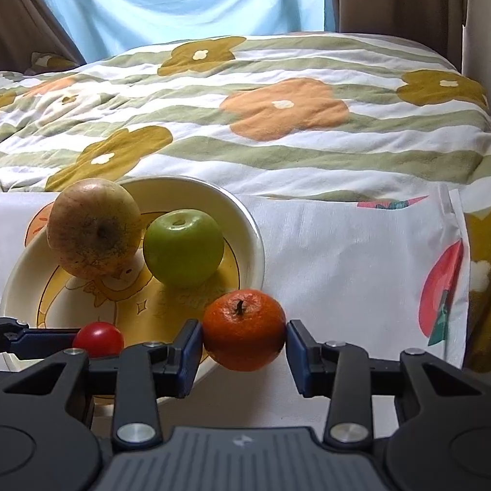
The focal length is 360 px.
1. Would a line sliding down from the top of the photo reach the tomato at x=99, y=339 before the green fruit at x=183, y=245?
no
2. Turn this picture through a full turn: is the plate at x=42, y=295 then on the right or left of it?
left
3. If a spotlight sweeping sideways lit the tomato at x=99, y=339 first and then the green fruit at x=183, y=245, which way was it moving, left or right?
right
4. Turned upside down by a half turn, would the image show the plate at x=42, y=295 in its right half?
yes
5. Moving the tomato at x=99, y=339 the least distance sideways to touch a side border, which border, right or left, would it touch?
left
